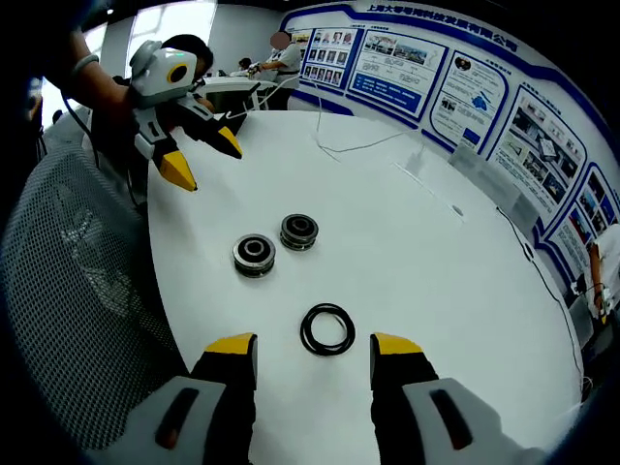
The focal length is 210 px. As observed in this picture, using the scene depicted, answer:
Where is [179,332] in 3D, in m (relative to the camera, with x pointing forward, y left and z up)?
(0.133, 0.113, -0.078)

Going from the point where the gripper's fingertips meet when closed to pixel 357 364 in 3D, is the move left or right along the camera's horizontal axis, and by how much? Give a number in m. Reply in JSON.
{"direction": "right", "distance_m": 0.035}

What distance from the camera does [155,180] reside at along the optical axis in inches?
9.85

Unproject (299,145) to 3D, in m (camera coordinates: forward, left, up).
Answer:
(0.436, 0.032, 0.217)

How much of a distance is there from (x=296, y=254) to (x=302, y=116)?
0.636m

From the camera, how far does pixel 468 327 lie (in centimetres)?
19.9

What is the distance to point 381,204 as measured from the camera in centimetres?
34.0

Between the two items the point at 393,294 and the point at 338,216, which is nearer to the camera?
the point at 393,294

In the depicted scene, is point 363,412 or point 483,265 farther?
point 483,265

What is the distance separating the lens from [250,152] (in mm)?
364

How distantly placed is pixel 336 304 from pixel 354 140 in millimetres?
536

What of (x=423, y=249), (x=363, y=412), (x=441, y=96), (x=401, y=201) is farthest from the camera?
(x=441, y=96)

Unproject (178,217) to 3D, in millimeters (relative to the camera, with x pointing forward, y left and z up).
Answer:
(215, 168, 28)

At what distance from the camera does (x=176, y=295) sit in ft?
0.503

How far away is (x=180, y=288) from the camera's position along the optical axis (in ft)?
0.525

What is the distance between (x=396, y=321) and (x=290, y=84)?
2.530 meters

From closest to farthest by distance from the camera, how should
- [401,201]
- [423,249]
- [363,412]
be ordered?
[363,412] < [423,249] < [401,201]

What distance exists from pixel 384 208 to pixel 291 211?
6.45 inches

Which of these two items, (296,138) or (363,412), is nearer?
(363,412)

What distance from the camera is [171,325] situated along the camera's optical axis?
134 mm

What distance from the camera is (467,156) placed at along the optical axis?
0.764m

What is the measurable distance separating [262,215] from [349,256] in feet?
0.390

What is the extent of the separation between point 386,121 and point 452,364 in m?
2.608

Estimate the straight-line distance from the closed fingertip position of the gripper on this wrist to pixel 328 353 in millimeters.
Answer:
44

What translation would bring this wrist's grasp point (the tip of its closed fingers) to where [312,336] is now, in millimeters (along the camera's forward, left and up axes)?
(35, 5, -20)

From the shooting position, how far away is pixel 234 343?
0.087 metres

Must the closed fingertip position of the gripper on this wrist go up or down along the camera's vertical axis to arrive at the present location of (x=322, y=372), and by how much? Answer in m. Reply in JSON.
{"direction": "down", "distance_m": 0.047}
